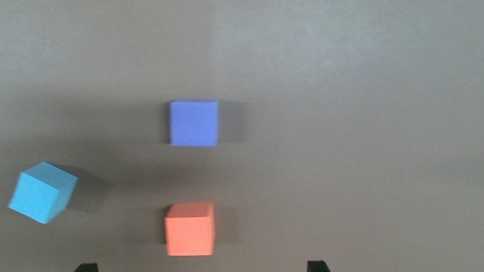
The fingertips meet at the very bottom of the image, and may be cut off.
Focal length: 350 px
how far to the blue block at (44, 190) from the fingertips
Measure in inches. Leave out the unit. 16.5
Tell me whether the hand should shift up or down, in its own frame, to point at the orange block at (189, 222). down
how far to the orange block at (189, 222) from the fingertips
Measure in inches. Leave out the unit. 14.0
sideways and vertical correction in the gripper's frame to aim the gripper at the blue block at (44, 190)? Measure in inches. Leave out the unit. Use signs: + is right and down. [-9.8, 2.0]
